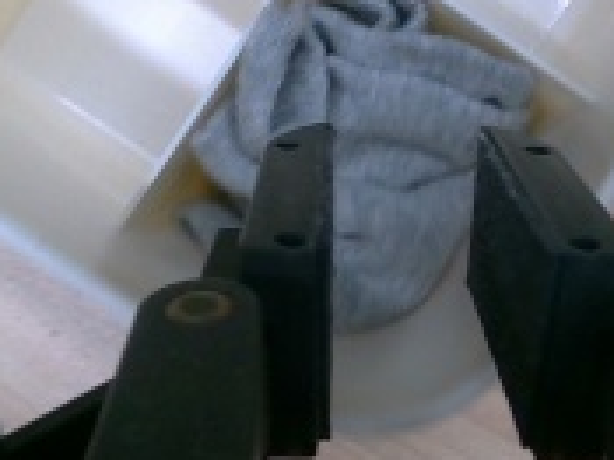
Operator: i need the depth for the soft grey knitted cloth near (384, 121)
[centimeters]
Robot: 13.6 cm.
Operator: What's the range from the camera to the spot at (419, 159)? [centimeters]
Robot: 13.6 cm.
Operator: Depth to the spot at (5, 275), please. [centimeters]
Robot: 18.6 cm.
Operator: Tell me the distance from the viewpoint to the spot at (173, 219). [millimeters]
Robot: 148 mm.
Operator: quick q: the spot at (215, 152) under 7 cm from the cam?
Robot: Nope.
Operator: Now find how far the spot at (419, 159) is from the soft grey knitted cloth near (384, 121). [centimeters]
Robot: 0.9 cm.
